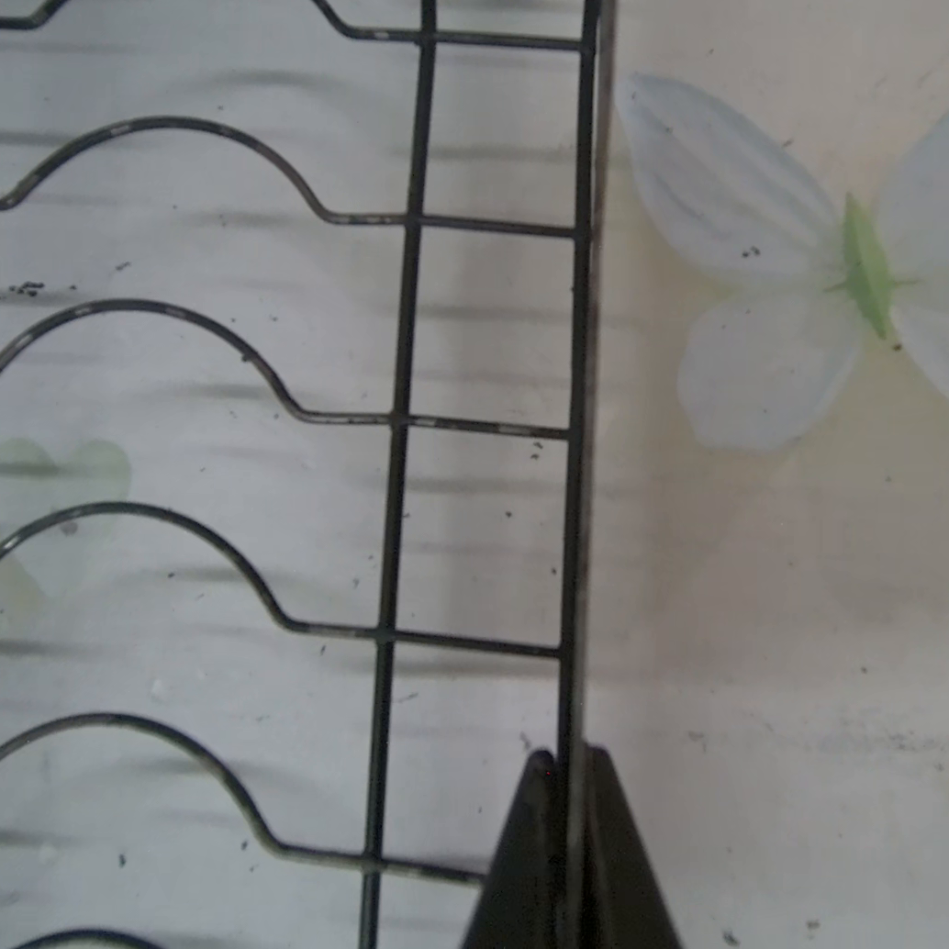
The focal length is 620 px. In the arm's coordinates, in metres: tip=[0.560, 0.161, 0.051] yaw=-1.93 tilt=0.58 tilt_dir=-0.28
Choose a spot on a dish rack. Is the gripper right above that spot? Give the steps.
Dish rack: pixel (565, 886)
Spot straight below the gripper: (566, 710)
Gap right in the picture ~ 0.003 m
Gap up in the picture ~ 0.001 m
Picture right, in the arm's axes = (cos(yaw), sin(yaw)) = (cos(-1.93), sin(-1.93)) = (-0.352, -0.936)
Picture up, in the arm's axes = (-sin(yaw), cos(yaw)) = (0.936, -0.352)
Move = gap right * picture right + gap up * picture up = 0.003 * (-0.352, -0.936) + 0.001 * (0.936, -0.352) = (0.000, -0.003) m
Goal = tip + move = (0.560, 0.161) + (0.000, -0.003) = (0.560, 0.158) m
Distance to move = sqrt(0.000**2 + (-0.003)**2) = 0.003 m
Lined up (within 0.02 m)? 0.003 < 0.02, so yes
